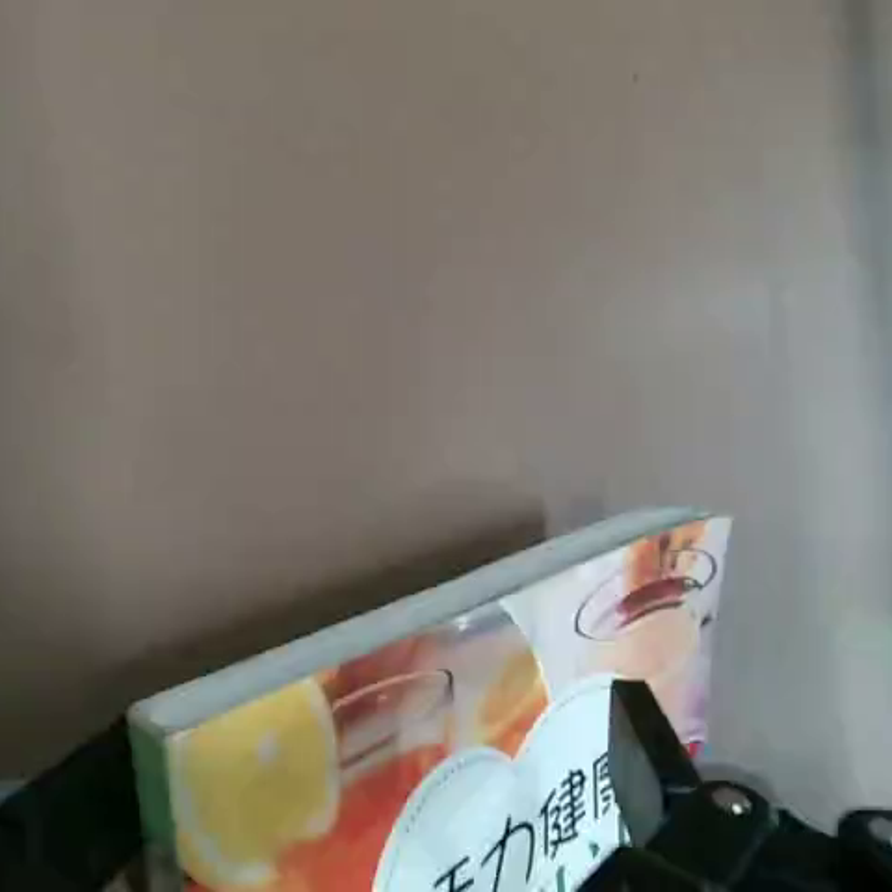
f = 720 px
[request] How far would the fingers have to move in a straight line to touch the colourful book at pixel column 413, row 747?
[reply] approx. 1.7 cm
